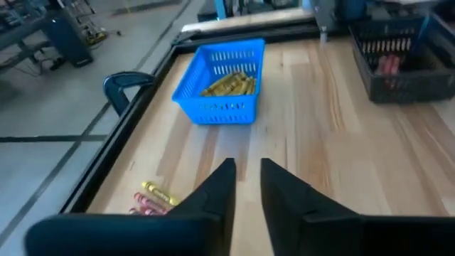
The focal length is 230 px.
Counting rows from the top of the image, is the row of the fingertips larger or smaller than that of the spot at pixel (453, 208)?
Smaller.
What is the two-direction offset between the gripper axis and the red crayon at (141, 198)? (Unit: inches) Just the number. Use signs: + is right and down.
[-4.3, 4.2]
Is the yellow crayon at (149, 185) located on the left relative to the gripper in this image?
Yes.
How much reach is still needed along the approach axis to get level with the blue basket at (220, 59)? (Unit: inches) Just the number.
12.8
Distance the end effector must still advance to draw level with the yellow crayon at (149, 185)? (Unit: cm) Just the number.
13.4
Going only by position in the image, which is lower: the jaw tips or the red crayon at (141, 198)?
The red crayon at (141, 198).
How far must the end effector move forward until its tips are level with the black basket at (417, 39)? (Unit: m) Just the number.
0.279
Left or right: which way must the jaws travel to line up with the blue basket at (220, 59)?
left
